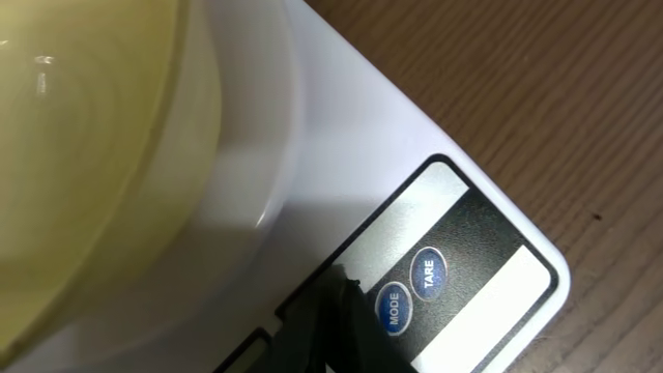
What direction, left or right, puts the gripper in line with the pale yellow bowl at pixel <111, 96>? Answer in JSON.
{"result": "left"}
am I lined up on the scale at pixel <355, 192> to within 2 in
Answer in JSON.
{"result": true}
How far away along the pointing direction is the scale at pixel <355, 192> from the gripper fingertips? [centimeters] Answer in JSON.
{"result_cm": 1.7}
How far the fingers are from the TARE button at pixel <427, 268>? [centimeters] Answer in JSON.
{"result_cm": 3.0}
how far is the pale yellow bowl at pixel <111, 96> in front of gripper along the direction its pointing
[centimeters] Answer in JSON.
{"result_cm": 1.4}
